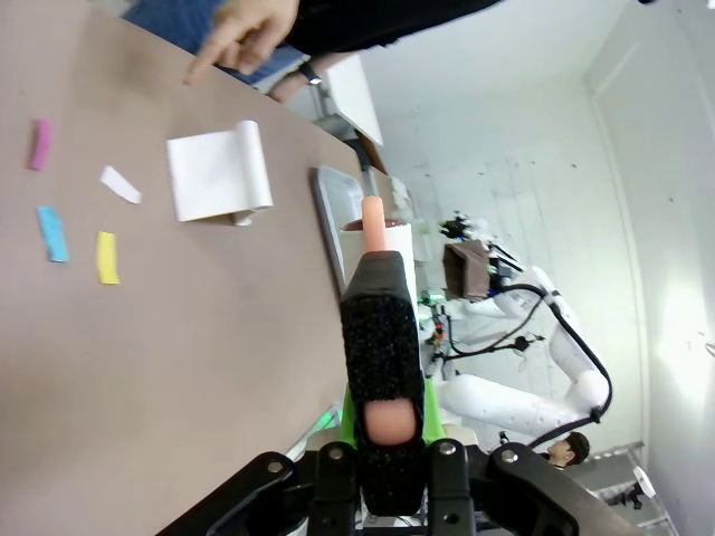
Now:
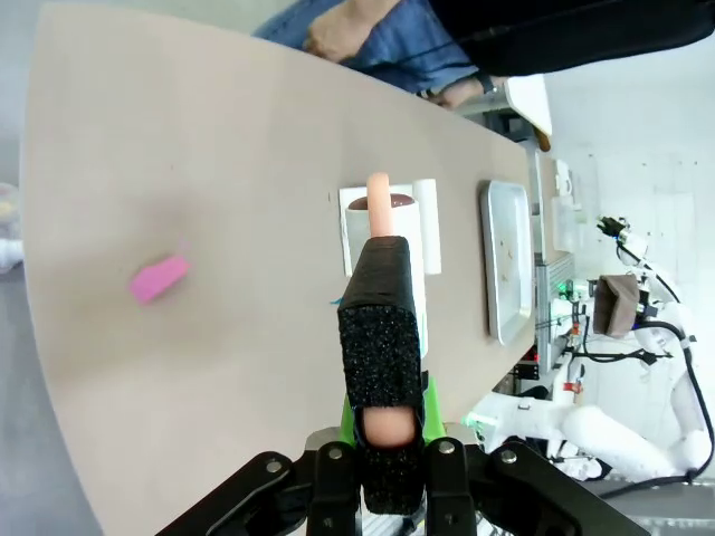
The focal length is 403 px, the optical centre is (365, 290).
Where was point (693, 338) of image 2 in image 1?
[556, 293]
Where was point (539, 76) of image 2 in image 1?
[364, 91]
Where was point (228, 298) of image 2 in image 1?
[56, 222]
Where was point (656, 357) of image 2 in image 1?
[528, 341]
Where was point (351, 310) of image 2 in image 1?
on the gripper
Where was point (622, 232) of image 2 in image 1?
[466, 232]
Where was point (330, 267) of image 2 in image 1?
[159, 213]
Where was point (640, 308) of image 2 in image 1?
[492, 269]
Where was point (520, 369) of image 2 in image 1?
hidden
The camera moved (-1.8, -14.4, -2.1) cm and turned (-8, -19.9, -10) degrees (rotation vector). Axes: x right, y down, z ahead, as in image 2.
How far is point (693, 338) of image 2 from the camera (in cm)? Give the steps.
Same point in image 1: (556, 293)
Lens distortion: too large to triangulate
Depth by eye ~ 90.6 cm
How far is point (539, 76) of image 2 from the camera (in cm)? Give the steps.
Same point in image 1: (364, 91)
Lens distortion: too large to triangulate
Depth by eye ~ 136.2 cm
